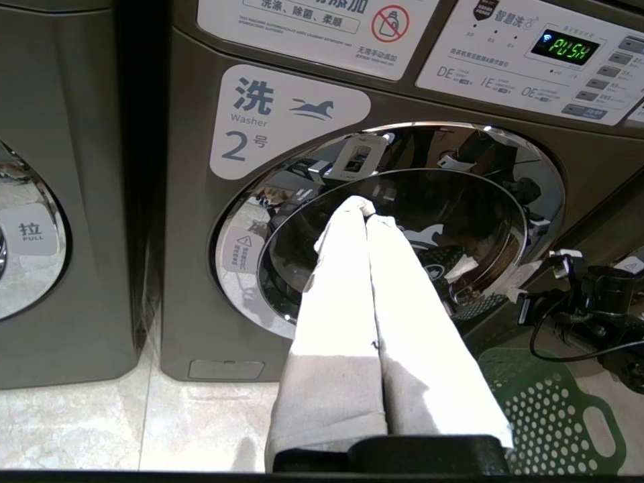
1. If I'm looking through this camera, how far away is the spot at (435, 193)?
approximately 617 mm
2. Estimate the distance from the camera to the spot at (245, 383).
approximately 1092 mm
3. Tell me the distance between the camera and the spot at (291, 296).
approximately 805 mm
